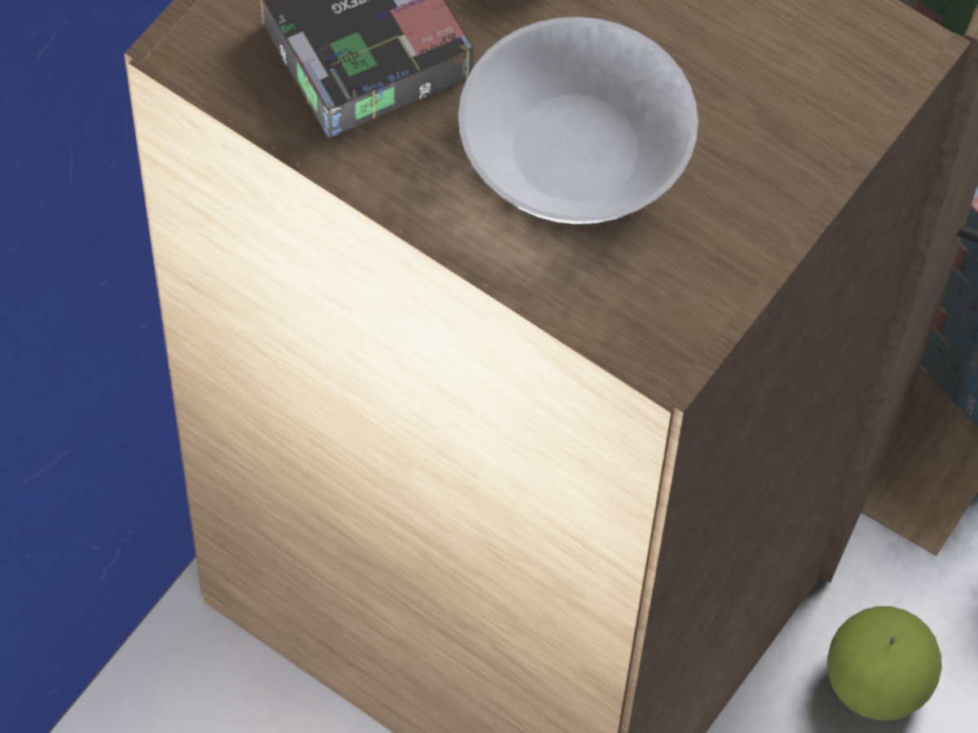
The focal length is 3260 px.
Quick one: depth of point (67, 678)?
About 2.88 meters.
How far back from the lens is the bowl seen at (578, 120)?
About 1.62 meters.
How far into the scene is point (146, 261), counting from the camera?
About 3.07 meters.
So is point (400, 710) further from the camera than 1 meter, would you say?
Yep.
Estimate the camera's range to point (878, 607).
About 2.20 meters.
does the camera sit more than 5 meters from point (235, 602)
Nope.
